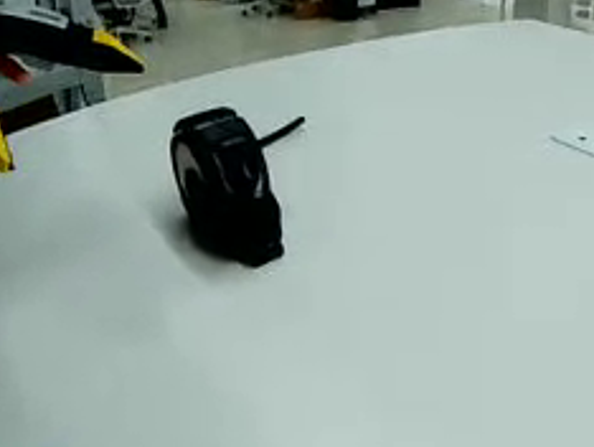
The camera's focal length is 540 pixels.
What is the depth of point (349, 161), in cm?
47.4
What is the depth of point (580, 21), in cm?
442.9
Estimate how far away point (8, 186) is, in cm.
44.3
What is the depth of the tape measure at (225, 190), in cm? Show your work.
Real size ≈ 10.2 cm
Opposite edges: (207, 109), (242, 260)
Apparent size = √((242 − 207)² + (260 − 109)²) = 155 px
Distance from the camera = focal length × real size / apparent size = 540 × 10.2 / 155 = 35.5 cm
